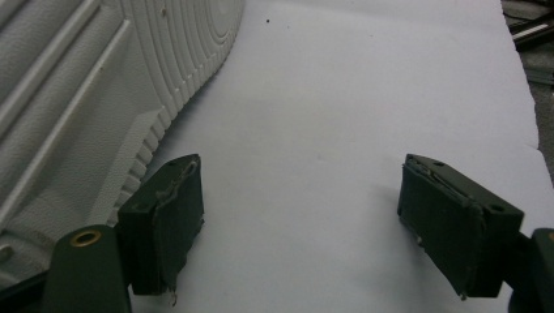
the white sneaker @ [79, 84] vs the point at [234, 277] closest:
the white sneaker @ [79, 84]
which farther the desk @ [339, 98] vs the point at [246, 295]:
the desk @ [339, 98]
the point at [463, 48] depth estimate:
155 mm
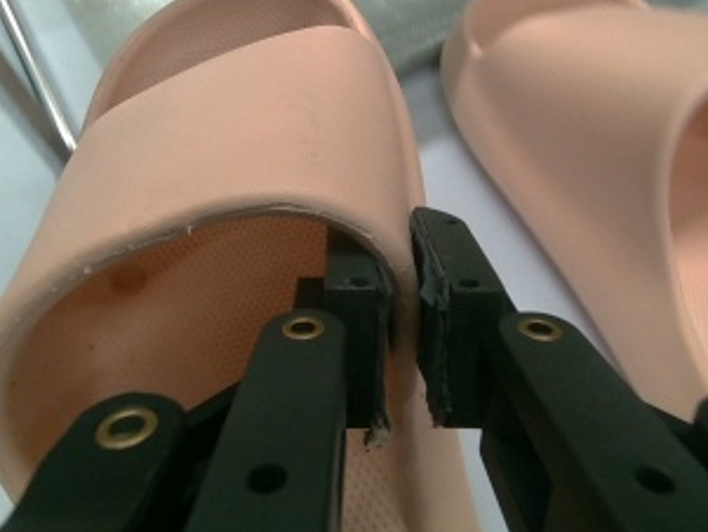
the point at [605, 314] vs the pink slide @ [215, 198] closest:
the pink slide @ [215, 198]
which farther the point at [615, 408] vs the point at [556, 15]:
the point at [556, 15]
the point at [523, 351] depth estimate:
71 mm
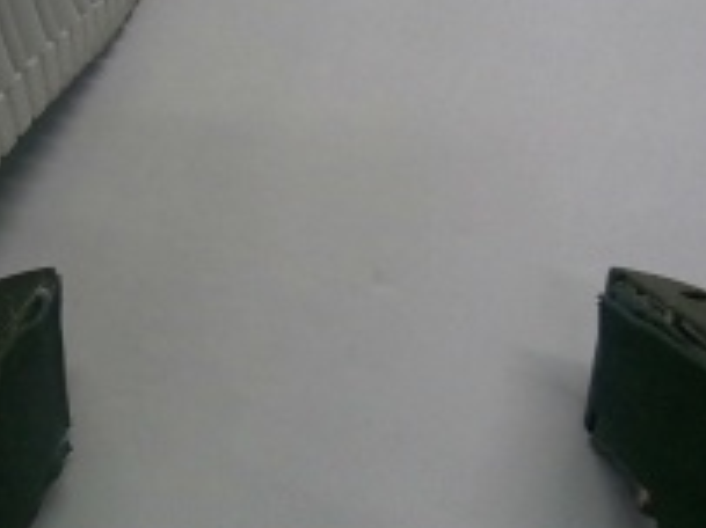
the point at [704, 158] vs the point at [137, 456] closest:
the point at [137, 456]
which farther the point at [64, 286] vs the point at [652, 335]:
the point at [64, 286]
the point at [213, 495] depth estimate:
99 mm
